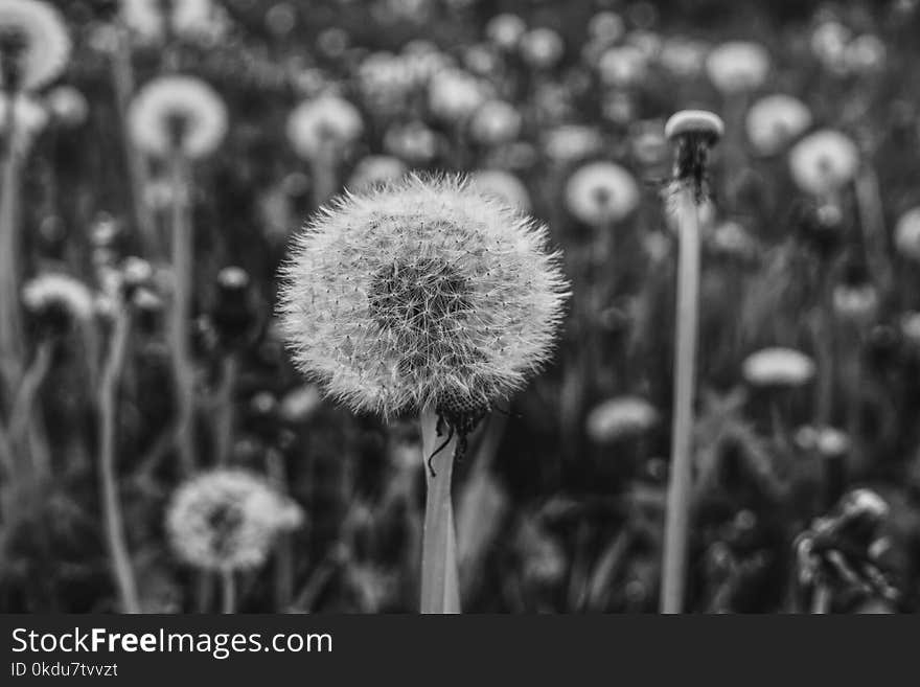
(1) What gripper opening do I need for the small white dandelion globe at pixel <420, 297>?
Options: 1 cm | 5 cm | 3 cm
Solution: 5 cm
